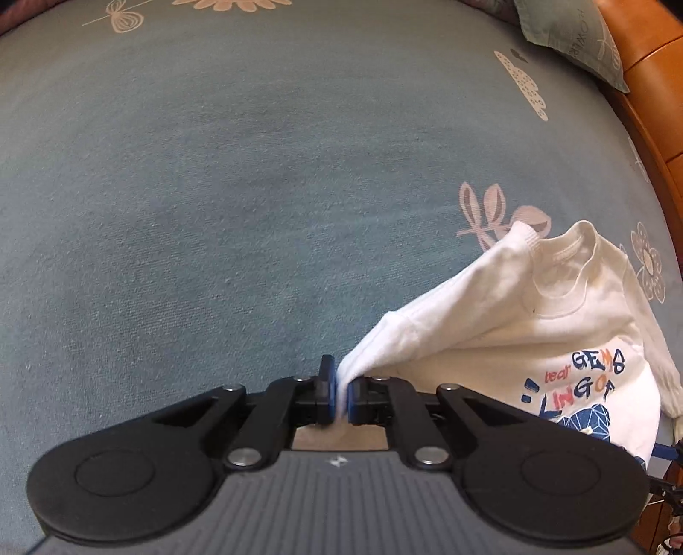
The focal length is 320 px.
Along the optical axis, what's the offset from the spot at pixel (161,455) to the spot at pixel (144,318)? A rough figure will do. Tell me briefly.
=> The spot at pixel (144,318) is 89 millimeters farther back.
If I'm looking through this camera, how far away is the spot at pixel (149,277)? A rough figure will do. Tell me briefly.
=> Close to 149 millimeters.
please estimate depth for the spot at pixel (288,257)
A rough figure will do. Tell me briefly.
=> Estimated at 176 millimeters.
